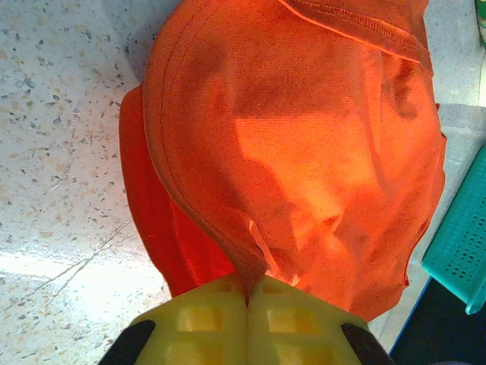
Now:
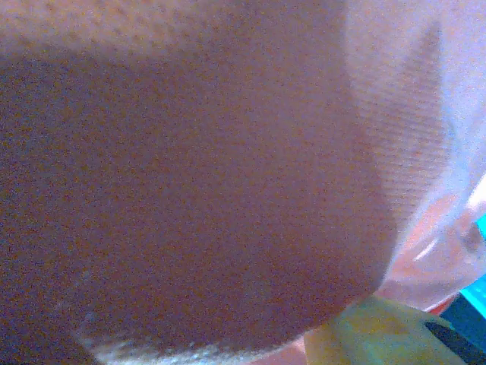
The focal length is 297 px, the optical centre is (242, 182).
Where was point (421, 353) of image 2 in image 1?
on the gripper
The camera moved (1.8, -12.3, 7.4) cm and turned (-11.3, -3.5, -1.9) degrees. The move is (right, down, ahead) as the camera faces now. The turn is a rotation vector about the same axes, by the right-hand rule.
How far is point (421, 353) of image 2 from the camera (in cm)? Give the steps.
Match in image 1: it moves with the camera, so can't triangulate
Depth ≈ 5.6 cm
